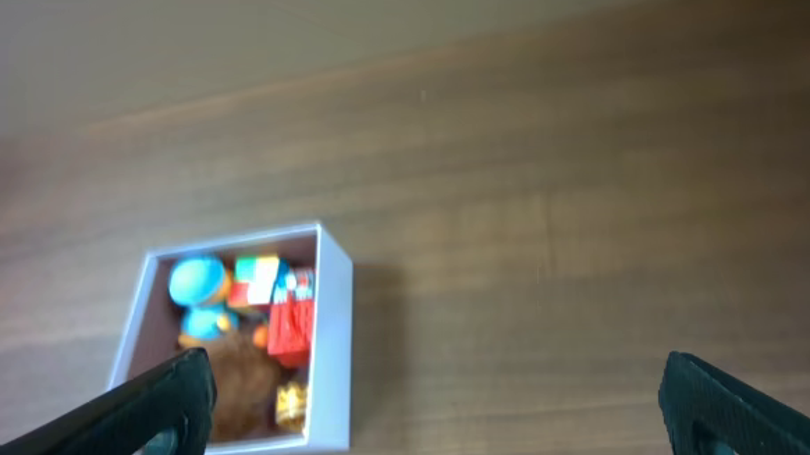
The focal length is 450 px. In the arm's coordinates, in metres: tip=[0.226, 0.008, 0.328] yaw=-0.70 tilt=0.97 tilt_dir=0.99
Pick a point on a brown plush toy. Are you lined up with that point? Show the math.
Brown plush toy: at (245, 369)
Spot straight below the gripper: (508, 448)
Error right in the picture ≈ -0.228 m
Error up in the picture ≈ 0.060 m
Picture right, in the arm's axes = (cos(yaw), sin(yaw)) = (cos(-0.70), sin(-0.70)) = (0.765, -0.644)
Picture up, in the arm's axes = (-sin(yaw), cos(yaw)) = (0.644, 0.765)
Move = error right · picture right + error up · picture up = -0.228 · (0.765, -0.644) + 0.060 · (0.644, 0.765) = (-0.136, 0.193) m
Goal = tip + move = (0.226, 0.008) + (-0.136, 0.193) = (0.090, 0.201) m
Length of the move = √((-0.136)² + 0.193²) = 0.236 m
Lined up (within 0.02 m)? 0.236 ≥ 0.02, so no
